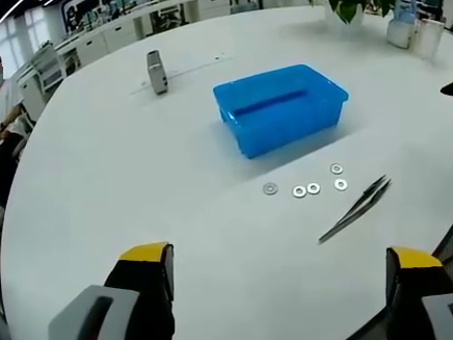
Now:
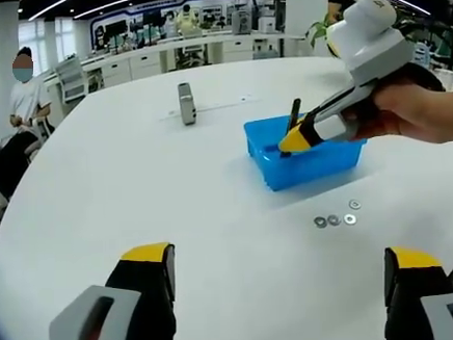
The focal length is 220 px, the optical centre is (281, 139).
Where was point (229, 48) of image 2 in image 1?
[205, 5]
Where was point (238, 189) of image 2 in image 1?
[213, 160]
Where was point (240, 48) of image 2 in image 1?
[217, 3]
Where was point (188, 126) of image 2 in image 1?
[161, 95]
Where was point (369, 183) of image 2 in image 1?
[350, 144]
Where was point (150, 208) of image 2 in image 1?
[128, 192]
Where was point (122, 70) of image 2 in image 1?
[97, 45]
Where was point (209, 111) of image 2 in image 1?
[182, 76]
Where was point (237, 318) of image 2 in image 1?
[222, 300]
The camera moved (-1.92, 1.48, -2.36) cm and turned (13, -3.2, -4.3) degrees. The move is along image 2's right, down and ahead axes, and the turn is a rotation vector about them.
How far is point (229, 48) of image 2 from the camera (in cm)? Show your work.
In image 1: (205, 5)
Lens distortion: too large to triangulate
Depth by eye: about 235.4 cm
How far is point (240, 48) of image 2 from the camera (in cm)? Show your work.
In image 1: (217, 3)
Lens distortion: too large to triangulate
Depth by eye: about 241.0 cm
